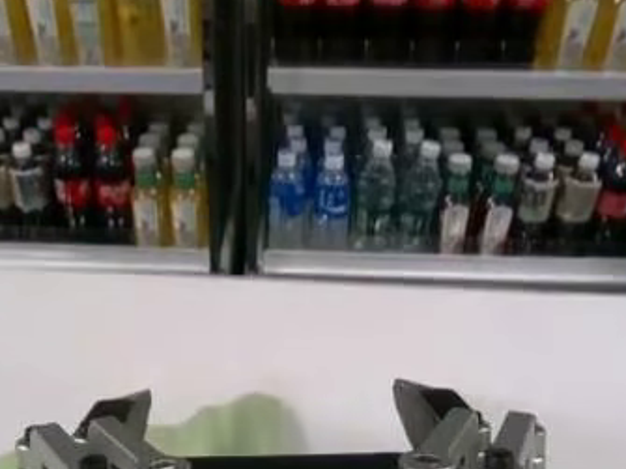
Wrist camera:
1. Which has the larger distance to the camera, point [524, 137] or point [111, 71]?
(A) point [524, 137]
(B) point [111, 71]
(A) point [524, 137]
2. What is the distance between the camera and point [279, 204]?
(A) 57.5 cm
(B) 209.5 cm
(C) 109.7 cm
(C) 109.7 cm
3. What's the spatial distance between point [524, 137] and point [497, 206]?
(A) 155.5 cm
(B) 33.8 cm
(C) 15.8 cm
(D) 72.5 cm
(C) 15.8 cm
